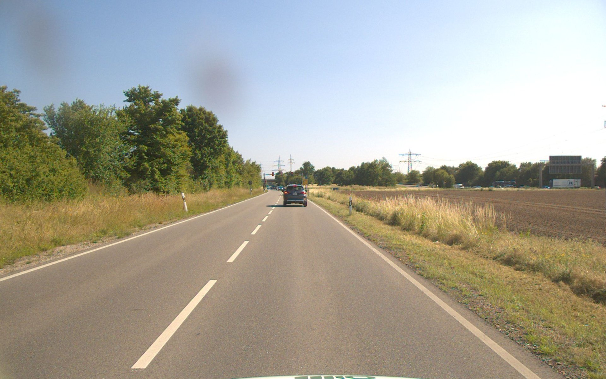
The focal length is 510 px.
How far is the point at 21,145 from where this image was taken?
18.6 m

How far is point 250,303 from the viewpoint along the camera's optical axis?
6.61 m

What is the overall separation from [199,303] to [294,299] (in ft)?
4.06

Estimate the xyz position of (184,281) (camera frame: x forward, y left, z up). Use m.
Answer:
(8.04, 1.95, -1.43)

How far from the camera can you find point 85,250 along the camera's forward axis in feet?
38.0

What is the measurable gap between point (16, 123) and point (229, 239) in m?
9.15

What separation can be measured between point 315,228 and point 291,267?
9.08 meters

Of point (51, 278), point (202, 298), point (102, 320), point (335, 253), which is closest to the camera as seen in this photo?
point (102, 320)

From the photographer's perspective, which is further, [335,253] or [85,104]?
[85,104]

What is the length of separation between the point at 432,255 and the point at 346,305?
543cm

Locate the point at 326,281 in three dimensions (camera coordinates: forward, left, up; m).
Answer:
(8.31, -0.30, -1.47)

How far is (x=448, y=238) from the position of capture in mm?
15449

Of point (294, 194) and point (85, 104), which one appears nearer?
point (85, 104)

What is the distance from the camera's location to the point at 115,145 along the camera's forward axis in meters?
29.6

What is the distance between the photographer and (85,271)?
891cm

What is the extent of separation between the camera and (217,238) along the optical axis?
1469 cm

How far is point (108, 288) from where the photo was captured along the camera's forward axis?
24.4ft

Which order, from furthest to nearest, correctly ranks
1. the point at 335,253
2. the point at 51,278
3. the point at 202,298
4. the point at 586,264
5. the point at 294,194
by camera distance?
1. the point at 294,194
2. the point at 335,253
3. the point at 586,264
4. the point at 51,278
5. the point at 202,298

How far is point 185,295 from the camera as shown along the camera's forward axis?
23.1 feet

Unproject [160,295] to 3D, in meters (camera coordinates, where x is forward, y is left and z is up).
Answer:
(7.03, 2.03, -1.44)

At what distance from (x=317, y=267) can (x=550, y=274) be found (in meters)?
4.22

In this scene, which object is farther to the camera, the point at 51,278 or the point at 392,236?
the point at 392,236

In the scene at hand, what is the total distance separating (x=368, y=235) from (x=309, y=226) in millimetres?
3420
